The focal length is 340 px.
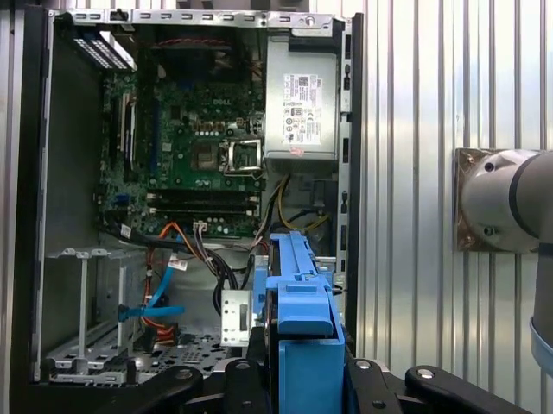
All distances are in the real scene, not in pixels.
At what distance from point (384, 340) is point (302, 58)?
0.422 meters

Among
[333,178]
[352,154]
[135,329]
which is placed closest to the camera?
[352,154]

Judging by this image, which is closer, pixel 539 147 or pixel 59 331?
pixel 59 331

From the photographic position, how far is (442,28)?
535 millimetres

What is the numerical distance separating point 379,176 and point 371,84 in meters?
0.146

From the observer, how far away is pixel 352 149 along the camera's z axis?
0.357m

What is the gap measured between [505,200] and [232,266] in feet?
1.251

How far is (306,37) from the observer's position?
36.3 centimetres

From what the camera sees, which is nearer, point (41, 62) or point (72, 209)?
point (41, 62)

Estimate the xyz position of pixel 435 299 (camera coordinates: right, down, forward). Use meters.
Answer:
(0.248, 0.138, 0.527)

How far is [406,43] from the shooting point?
0.535 metres

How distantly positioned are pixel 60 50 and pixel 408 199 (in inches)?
19.72

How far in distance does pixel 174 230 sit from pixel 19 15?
0.432 metres

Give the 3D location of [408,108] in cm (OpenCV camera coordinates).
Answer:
(20.9, -16.1, 53.3)

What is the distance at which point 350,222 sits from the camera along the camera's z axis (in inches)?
14.04

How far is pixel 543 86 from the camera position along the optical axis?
1.746 ft

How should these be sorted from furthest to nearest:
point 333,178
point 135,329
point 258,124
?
point 258,124 > point 135,329 > point 333,178

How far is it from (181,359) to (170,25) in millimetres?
387

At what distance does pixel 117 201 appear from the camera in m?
0.506

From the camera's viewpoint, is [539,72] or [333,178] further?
[539,72]

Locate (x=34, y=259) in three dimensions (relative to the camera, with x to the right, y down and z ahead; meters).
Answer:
(-0.253, 0.051, 0.357)

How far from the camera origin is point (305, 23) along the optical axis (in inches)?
14.21

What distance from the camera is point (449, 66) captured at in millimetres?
534
